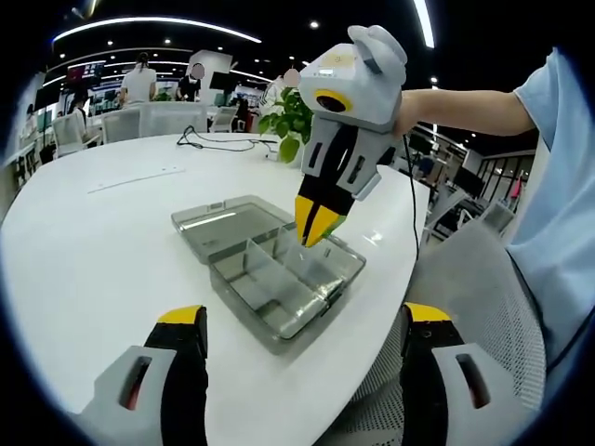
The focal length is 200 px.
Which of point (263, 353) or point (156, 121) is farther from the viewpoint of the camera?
point (156, 121)

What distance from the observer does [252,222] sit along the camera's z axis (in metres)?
0.287

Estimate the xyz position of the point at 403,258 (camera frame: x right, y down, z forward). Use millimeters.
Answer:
(206, 75, 360)

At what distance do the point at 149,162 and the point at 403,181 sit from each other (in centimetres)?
141.2

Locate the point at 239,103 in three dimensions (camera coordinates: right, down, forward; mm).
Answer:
(-1341, -2529, 3483)

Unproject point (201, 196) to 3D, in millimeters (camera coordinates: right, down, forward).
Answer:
(-205, -52, 360)

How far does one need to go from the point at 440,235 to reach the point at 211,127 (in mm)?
3734

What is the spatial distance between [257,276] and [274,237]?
0.057 meters

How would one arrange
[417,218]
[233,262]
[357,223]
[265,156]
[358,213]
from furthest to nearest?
[265,156], [417,218], [358,213], [357,223], [233,262]

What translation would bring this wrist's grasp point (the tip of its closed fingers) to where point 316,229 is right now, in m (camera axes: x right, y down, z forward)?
(0.010, -0.051, 0.065)

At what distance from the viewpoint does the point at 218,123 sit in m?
2.457

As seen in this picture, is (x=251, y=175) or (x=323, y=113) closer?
(x=323, y=113)

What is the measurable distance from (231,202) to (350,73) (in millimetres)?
274

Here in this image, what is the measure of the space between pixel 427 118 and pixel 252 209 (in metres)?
0.297

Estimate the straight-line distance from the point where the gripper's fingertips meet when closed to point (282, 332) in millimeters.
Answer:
38

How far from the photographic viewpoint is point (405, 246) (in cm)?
41.1

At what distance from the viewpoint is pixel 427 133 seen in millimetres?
4419

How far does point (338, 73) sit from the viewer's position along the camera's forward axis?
95mm

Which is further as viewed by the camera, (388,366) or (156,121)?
(156,121)

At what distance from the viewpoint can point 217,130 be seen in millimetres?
2504

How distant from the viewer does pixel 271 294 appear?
21.6 cm

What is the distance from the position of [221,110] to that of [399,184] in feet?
8.566

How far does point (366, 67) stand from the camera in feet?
0.305

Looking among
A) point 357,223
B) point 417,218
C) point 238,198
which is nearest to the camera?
point 238,198

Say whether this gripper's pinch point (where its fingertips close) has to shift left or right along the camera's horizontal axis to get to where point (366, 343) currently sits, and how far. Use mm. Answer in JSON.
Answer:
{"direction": "right", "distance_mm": 70}

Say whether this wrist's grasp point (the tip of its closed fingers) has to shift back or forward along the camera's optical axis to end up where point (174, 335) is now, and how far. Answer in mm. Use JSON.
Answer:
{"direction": "back", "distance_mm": 55}

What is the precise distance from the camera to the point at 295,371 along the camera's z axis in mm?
143
